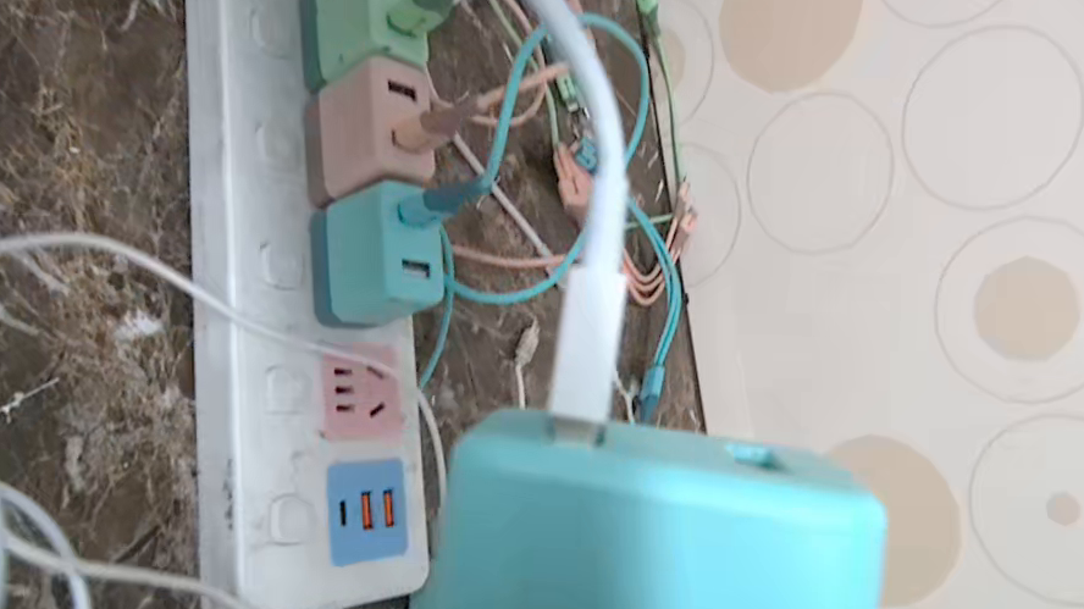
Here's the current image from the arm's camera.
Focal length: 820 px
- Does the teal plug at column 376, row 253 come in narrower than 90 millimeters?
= Yes
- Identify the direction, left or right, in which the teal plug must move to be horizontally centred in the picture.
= right
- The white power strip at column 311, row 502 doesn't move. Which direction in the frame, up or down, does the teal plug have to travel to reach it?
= down
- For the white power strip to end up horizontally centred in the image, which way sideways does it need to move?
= right
